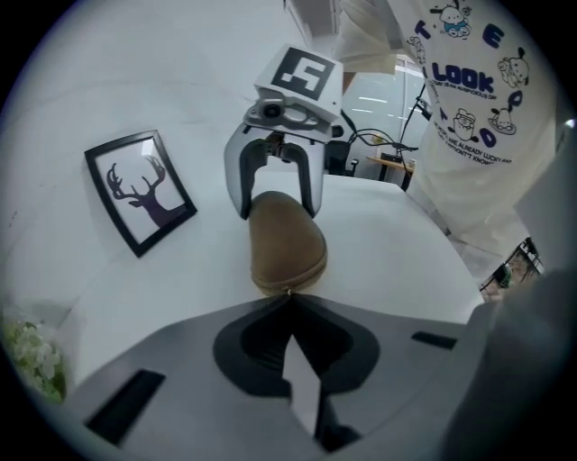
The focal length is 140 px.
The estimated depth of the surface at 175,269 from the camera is 148 mm.
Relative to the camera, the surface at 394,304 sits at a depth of 106 mm.
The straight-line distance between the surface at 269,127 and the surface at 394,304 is 227 mm.
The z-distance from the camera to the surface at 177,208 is 229 mm.
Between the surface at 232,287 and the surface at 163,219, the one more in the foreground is the surface at 232,287.
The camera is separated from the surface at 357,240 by 185 mm.
